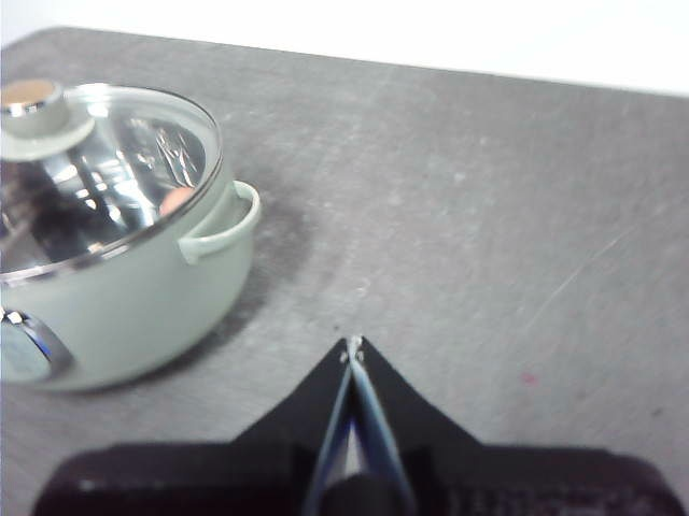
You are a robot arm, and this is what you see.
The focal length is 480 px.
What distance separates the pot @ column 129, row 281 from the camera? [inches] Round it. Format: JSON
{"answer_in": 12}
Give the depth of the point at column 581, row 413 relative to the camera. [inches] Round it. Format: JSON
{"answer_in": 14}
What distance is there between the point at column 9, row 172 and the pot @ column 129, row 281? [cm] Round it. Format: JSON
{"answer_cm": 17}
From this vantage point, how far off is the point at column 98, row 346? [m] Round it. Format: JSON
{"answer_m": 0.32}
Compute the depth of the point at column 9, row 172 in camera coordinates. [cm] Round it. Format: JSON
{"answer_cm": 38}
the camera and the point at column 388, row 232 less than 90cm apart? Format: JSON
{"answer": true}
